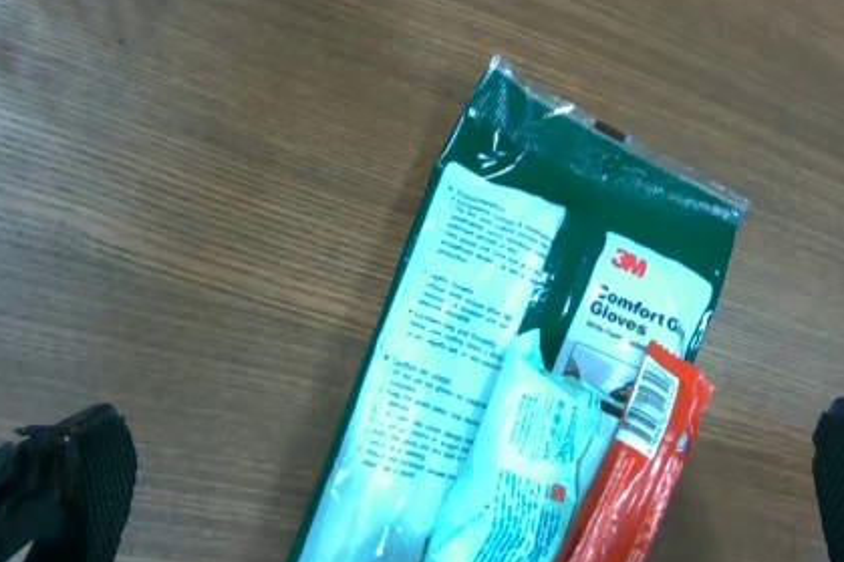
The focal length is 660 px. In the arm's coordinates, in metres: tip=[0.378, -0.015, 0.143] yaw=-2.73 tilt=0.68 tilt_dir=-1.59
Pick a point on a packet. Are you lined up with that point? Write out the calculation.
Packet: pixel (623, 510)
Spot straight below the gripper: (337, 362)
Error right in the picture ≈ 0.090 m
Error up in the picture ≈ -0.047 m
Picture right, in the arm's axes = (cos(yaw), sin(yaw)) = (cos(-2.73), sin(-2.73)) = (-0.916, -0.400)
Picture up, in the arm's axes = (-sin(yaw), cos(yaw)) = (0.400, -0.916)
Move = error right * picture right + error up * picture up = 0.090 * (-0.916, -0.400) + (-0.047) * (0.400, -0.916) = (-0.101, 0.007) m
Goal = tip + move = (0.378, -0.015) + (-0.101, 0.007) = (0.277, -0.008) m
Distance to move = sqrt((-0.101)^2 + 0.007^2) = 0.101 m
Lined up (within 0.02 m)? 0.101 >= 0.02, so no
